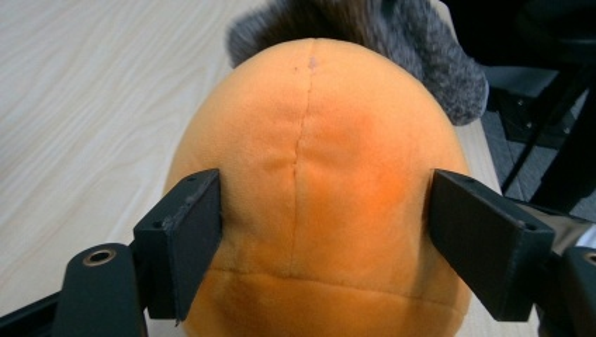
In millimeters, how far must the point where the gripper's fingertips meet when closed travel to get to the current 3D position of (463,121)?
131

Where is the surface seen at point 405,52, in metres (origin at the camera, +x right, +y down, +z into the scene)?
(0.056, -0.061, 0.159)

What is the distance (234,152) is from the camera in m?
0.095

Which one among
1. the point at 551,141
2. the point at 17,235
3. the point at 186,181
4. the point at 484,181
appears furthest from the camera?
the point at 551,141

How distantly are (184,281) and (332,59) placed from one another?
76 millimetres

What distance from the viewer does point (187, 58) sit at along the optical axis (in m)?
0.276

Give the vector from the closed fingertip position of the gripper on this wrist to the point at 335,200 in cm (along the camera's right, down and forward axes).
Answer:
(0.1, 0.2, -2.5)

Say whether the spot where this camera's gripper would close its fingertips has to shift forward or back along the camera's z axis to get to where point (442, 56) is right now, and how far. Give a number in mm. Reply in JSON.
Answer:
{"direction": "forward", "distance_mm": 56}

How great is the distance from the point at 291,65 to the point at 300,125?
0.069 ft

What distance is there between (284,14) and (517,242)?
0.439 feet

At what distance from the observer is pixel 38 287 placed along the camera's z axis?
0.150 m

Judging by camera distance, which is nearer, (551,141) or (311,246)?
(311,246)

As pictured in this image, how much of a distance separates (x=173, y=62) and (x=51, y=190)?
0.144 m

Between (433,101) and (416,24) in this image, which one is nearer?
(433,101)

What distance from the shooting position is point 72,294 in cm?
5.2

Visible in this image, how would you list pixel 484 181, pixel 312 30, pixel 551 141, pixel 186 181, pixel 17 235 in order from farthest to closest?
pixel 551 141 > pixel 484 181 > pixel 17 235 > pixel 312 30 > pixel 186 181

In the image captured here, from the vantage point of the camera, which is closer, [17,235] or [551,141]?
[17,235]

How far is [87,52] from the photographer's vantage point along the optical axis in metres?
0.275

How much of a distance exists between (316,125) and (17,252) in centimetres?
17.8

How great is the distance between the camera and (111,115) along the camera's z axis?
22.6 cm

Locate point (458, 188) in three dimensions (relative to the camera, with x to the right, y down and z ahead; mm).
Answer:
(44, 5, 83)

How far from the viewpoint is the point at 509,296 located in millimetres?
66

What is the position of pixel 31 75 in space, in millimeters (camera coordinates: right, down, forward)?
(-221, -78, 251)

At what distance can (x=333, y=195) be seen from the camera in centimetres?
8.9

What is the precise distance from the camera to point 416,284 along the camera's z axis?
3.60 inches

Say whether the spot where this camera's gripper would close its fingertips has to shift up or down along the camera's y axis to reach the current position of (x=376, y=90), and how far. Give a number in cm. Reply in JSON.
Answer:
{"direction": "up", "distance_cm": 3.2}
